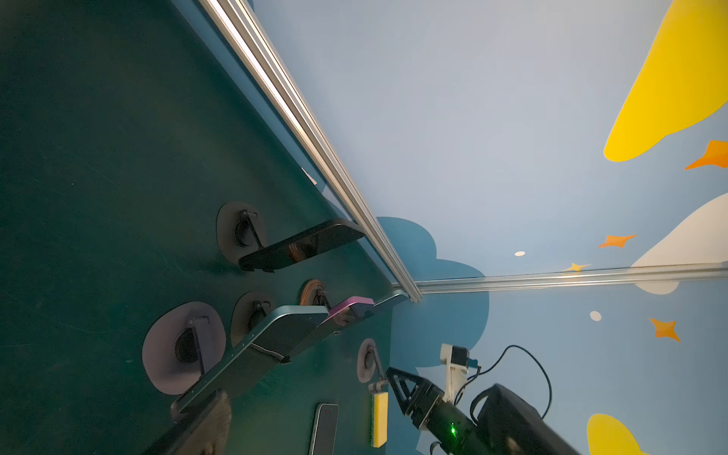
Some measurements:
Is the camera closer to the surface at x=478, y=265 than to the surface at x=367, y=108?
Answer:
No
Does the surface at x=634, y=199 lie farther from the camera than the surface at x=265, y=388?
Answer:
Yes
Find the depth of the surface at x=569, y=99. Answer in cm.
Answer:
33.9cm
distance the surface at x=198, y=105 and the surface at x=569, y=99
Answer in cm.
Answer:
47.2cm
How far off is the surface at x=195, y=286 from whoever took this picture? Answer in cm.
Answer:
28.0cm
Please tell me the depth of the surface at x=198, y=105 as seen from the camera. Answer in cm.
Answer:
30.2cm
